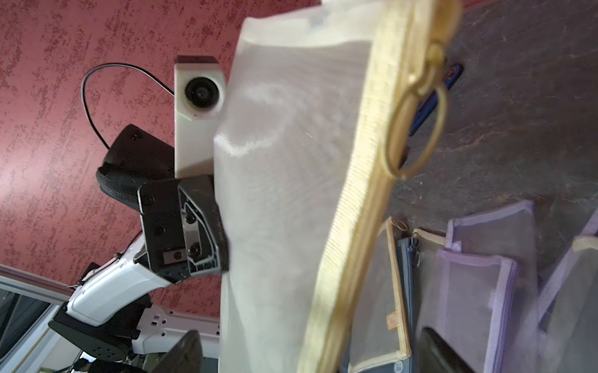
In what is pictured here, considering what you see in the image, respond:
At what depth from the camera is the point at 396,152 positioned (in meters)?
0.068

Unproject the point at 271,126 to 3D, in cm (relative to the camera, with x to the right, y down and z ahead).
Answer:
(-1.1, -2.2, 11.2)

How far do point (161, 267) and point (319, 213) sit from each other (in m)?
0.176

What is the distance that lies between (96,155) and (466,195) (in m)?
0.773

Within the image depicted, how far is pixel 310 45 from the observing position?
9.2 centimetres

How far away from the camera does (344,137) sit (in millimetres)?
77

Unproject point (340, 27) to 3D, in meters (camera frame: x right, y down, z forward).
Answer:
(0.012, -0.042, 0.080)

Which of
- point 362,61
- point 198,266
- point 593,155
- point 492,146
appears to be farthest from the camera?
point 492,146

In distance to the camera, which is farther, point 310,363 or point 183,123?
point 183,123

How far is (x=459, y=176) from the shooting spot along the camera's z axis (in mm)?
454

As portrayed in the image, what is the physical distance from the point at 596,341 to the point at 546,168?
18.4 centimetres

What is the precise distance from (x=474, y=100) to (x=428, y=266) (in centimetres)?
28.7

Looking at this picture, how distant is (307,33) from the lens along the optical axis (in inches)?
3.74

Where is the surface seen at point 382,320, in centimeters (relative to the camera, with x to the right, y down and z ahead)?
(12.5, 18.6, 42.2)

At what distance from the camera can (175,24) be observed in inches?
25.42

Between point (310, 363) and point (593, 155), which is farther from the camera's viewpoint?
point (593, 155)

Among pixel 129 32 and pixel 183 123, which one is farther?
pixel 129 32

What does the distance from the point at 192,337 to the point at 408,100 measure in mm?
88

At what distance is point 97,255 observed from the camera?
729 mm

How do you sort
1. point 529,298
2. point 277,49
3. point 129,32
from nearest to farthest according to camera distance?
point 277,49 → point 529,298 → point 129,32

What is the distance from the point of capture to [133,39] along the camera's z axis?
2.088 ft

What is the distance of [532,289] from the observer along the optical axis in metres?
0.278

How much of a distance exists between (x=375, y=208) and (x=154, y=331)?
0.497 meters
